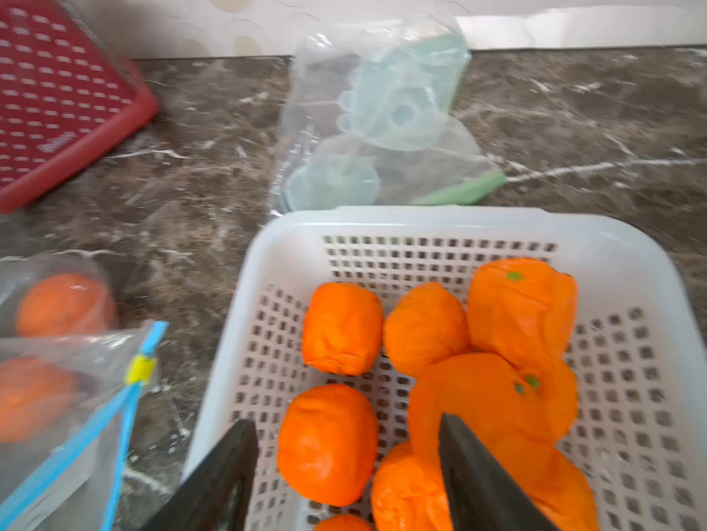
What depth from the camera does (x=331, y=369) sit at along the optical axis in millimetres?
228

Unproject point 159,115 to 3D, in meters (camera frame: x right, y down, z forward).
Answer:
(-0.323, -0.232, 0.485)

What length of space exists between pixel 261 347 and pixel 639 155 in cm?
41.7

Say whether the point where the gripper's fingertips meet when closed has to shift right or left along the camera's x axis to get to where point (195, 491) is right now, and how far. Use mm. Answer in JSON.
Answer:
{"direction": "left", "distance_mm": 33}

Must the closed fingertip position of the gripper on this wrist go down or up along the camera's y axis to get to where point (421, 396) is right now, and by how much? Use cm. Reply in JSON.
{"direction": "down", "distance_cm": 2.8}

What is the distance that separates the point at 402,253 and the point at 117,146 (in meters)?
0.51

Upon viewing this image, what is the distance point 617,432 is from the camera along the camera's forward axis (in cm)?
18.3

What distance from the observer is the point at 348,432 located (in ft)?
0.64

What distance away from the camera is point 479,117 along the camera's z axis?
37.4cm

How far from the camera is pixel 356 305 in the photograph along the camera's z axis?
22.9 cm

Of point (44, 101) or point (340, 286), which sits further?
point (44, 101)

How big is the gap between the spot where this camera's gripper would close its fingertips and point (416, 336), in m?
0.13

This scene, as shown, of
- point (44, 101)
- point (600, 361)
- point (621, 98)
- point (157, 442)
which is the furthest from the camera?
point (44, 101)

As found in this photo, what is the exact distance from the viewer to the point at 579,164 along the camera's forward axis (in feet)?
1.07

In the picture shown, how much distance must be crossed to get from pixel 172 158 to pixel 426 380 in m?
0.46

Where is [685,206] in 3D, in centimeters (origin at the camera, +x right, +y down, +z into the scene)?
(31.7, -5.2, 29.0)

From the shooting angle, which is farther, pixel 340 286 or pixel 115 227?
pixel 115 227

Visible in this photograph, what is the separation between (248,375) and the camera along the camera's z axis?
203mm

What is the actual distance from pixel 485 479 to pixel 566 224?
0.18 m

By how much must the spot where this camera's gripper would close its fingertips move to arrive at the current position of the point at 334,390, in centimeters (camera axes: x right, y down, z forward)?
(-1.3, 3.5, 12.1)

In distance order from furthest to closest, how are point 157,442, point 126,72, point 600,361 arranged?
point 126,72 → point 157,442 → point 600,361

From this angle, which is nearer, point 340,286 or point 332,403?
point 332,403

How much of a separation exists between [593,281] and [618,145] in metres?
0.22

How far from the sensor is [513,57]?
40.6 centimetres

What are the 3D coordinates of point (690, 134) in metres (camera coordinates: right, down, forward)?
(0.356, -0.129, 0.319)

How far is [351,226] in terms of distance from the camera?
0.22 meters

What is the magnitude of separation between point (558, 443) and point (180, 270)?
0.40 meters
